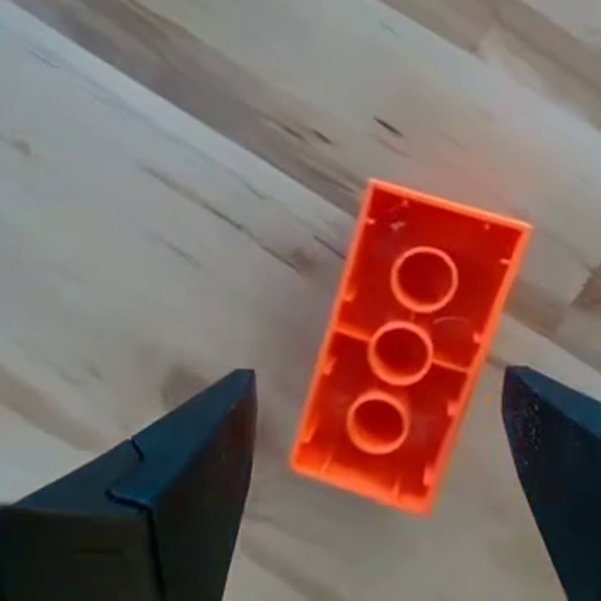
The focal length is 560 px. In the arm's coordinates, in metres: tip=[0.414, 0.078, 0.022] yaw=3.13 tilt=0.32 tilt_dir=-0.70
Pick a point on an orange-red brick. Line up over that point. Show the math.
Orange-red brick: at (412, 371)
Where the gripper would land: (388, 383)
Offset right in the image ≈ 0.004 m
Offset up in the image ≈ 0.003 m
Image right, in the arm's axes = (cos(yaw), sin(yaw)) = (cos(3.13), sin(3.13)) = (-1.000, 0.012)
Image up, in the arm's axes = (-sin(yaw), cos(yaw)) = (-0.012, -1.000)
Move = offset right × image right + offset up × image up = 0.004 × (-1.000, 0.012) + 0.003 × (-0.012, -1.000) = (-0.004, -0.003) m
New position = tip + move = (0.414, 0.078) + (-0.004, -0.003) = (0.410, 0.075) m
Length of the move = √((-0.004)² + (-0.003)²) = 0.005 m
Lined up already (within 0.02 m)? 0.005 < 0.02, so yes
